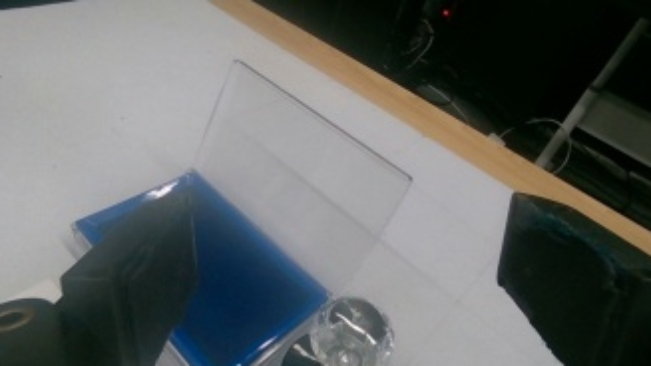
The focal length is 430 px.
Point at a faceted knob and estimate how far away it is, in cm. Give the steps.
Pixel: (351, 333)
Endpoints: (315, 354), (387, 321)
Size in pixels = sqrt((387 - 315)^2 + (354 - 321)^2) = 79 px
Physical size: about 3.2 cm
Depth = focal length * physical size / size in pixels = 430 * 3.2 / 79 = 17.4 cm
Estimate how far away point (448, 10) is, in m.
1.91
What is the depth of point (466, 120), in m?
1.91
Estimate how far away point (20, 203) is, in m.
0.27
